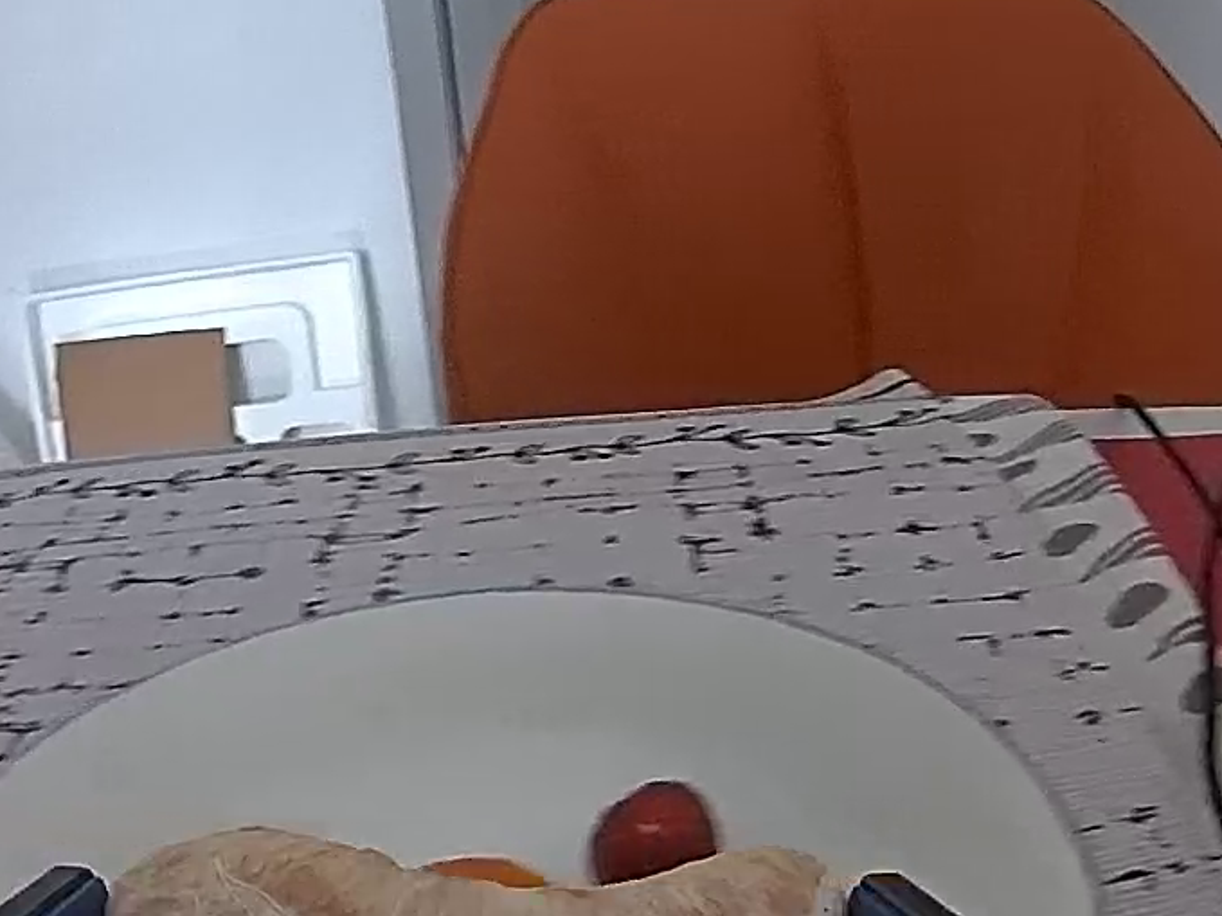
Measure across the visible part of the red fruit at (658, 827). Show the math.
Actual span ≈ 2.2 cm
Endpoints: (591, 850), (709, 810)
Span in the image = √((709 − 591)² + (850 − 810)²) = 125 px
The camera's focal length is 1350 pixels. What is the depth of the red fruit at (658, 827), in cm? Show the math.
Distance = focal length × actual span / span in the image = 1350 × 2.2 / 125 = 23.8 cm
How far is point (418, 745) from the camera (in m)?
0.281
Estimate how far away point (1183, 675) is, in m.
0.284
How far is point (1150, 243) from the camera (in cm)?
66.2
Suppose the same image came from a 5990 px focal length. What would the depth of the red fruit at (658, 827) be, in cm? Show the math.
Distance = focal length × actual span / span in the image = 5990 × 2.2 / 125 = 105.4 cm
